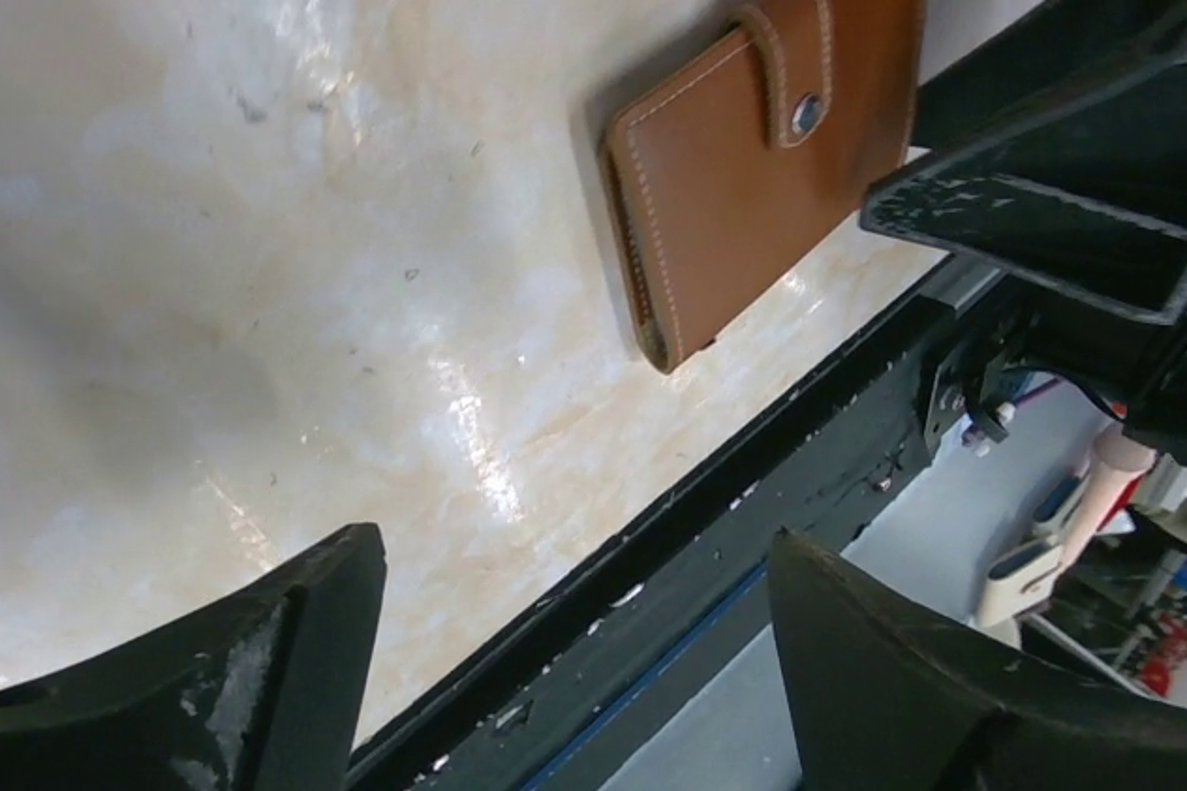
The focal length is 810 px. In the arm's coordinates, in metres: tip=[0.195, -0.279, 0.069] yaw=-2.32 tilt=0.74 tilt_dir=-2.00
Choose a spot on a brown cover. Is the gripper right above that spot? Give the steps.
Brown cover: pixel (735, 186)
Where the gripper would land: (395, 406)
Error right in the picture ≈ 0.093 m
Error up in the picture ≈ 0.034 m
Picture right, in the arm's axes = (cos(yaw), sin(yaw)) = (cos(-2.32), sin(-2.32)) = (-0.681, -0.732)
Picture up, in the arm's axes = (-sin(yaw), cos(yaw)) = (0.732, -0.681)
Move = error right × picture right + error up × picture up = 0.093 × (-0.681, -0.732) + 0.034 × (0.732, -0.681) = (-0.038, -0.091) m
Target = tip + move = (0.195, -0.279) + (-0.038, -0.091) = (0.157, -0.370) m
Distance to move = √((-0.038)² + (-0.091)²) = 0.099 m
Lined up (within 0.02 m)? 0.099 ≥ 0.02, so no
